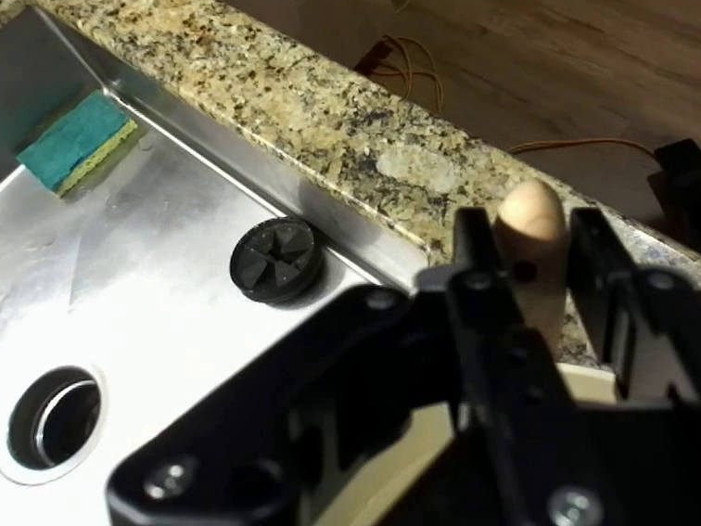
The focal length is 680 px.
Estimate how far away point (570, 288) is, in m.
0.167
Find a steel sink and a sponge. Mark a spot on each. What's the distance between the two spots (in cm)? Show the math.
Steel sink: pixel (167, 256), depth ≈ 67.6 cm
Sponge: pixel (79, 142), depth ≈ 73.6 cm
Gap in the image plane ≈ 16.6 cm
Depth gap = 73.6 − 67.6 = 6.0 cm
Distance = √(gap in the image plane² + depth gap²) = √(16.6² + 6.0²) = 17.7 cm
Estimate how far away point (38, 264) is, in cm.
69.8
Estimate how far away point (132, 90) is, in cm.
69.8
